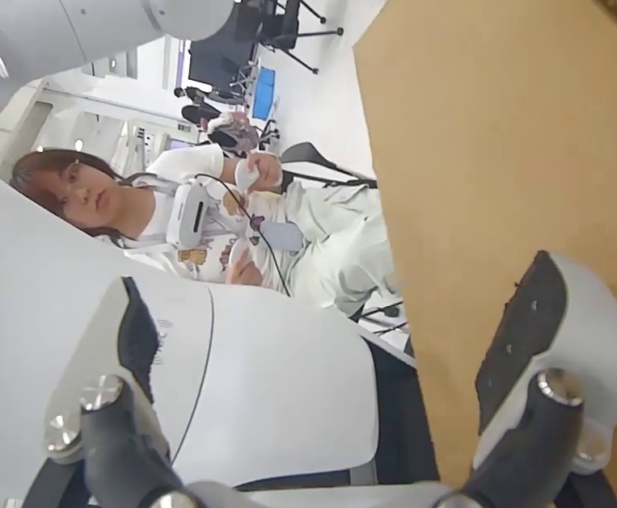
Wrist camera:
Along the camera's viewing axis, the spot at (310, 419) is 34.4 cm out.
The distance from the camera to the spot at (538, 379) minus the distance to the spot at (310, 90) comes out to -339.5 cm.
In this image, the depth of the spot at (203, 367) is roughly 31.7 cm.
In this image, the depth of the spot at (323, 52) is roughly 334.8 cm.
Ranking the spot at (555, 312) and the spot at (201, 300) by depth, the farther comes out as the spot at (201, 300).
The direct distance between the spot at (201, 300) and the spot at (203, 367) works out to 6.5 cm.
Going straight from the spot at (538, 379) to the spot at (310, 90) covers 370.8 cm.
